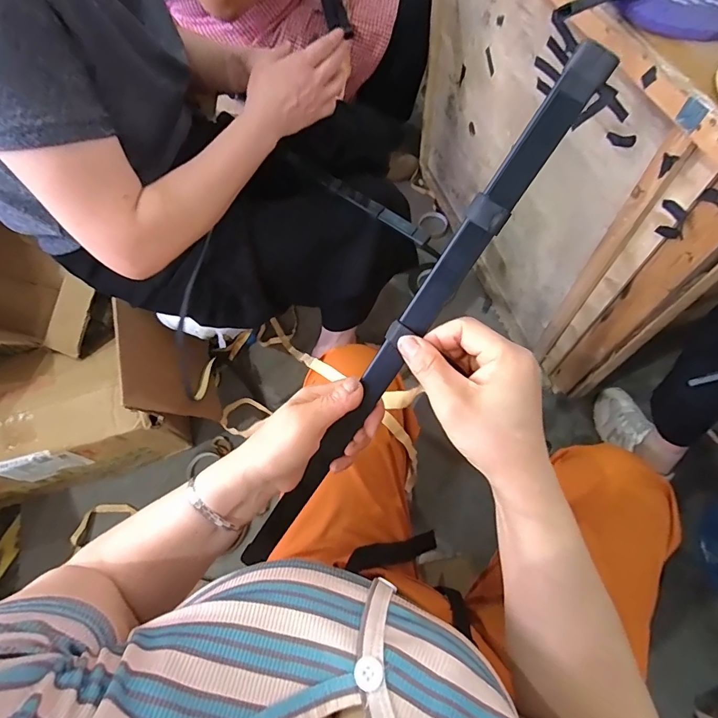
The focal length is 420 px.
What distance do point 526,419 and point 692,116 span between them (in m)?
0.43

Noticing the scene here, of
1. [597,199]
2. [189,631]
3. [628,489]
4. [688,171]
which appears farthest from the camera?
[597,199]

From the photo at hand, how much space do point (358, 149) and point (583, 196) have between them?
392 mm

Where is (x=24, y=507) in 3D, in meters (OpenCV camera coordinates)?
(-0.739, 0.328, 0.920)

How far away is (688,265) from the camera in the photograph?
1.725 ft

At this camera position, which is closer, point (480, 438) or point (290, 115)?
point (480, 438)

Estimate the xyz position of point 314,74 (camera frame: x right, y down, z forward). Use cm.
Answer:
(-5.3, -33.7, 49.2)

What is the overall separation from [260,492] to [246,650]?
104 mm

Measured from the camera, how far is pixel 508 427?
24.1 cm

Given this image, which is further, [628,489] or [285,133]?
[285,133]

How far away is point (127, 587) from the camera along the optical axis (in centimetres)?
30.9

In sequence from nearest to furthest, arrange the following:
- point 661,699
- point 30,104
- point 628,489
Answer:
point 30,104, point 628,489, point 661,699

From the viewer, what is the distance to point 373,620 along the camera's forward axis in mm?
245

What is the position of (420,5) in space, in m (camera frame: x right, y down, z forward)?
(0.154, -0.881, 1.039)

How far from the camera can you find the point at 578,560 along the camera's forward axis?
26.2cm

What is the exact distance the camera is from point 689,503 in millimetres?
846

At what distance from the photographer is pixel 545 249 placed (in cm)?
81.3

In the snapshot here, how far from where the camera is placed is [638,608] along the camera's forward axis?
1.328 ft

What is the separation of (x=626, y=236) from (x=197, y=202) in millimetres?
572

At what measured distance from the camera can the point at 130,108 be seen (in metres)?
0.46

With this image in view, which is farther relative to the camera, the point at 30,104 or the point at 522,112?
the point at 522,112

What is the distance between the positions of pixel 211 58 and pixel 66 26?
0.29 metres

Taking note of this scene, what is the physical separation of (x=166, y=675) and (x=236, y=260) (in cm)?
55.2
